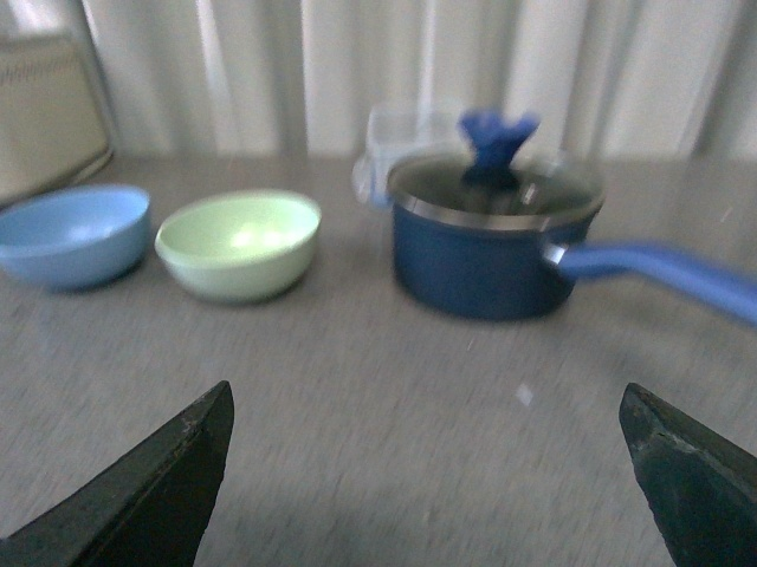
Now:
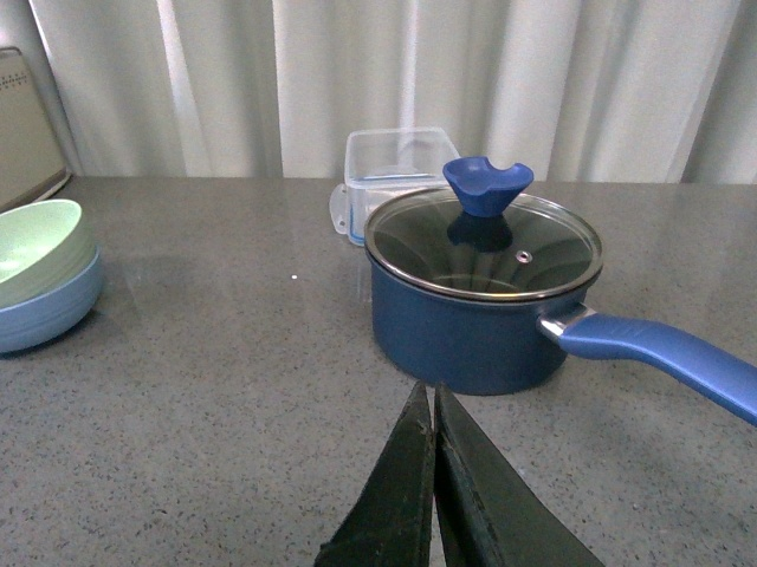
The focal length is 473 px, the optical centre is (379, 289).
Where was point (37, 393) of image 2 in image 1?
[98, 322]
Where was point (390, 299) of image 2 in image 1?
[410, 238]
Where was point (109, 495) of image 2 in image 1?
[165, 395]
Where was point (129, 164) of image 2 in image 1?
[165, 142]
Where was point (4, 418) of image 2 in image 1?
[72, 340]
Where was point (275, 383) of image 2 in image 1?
[305, 314]
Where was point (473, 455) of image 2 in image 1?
on the gripper
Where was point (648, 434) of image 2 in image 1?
[643, 355]
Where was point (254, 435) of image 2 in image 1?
[288, 353]
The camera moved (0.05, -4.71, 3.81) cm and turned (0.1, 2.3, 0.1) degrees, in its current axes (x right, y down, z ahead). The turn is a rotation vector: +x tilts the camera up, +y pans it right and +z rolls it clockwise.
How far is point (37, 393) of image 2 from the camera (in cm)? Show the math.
In image 1: (98, 322)
Lens distortion: small
Without the rotation = (98, 322) rotated by (-0.1, -2.3, -0.1) degrees = (72, 324)
Shift in y = 324 - 393 = -69 px
Pixels from centre = 324 - 289 = 35 px
Depth = (focal length · move down - pixels from centre · move ahead) / shift = (473 · (-4.71) - 35 · 3.81) / (-69) = (-2227.83 - 133.35) / (-69) = -2361.18 / (-69) = 34.2 cm
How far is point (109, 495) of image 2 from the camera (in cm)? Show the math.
In image 1: (165, 395)
Lens distortion: small
Without the rotation = (165, 395) rotated by (-0.1, -2.3, -0.1) degrees = (142, 398)
Shift in y = 398 - 495 = -97 px
Pixels from centre = 398 - 289 = 109 px
Depth = (focal length · move down - pixels from centre · move ahead) / shift = (473 · (-4.71) - 109 · 3.81) / (-97) = (-2227.83 - 415.29) / (-97) = -2643.12 / (-97) = 27.2 cm
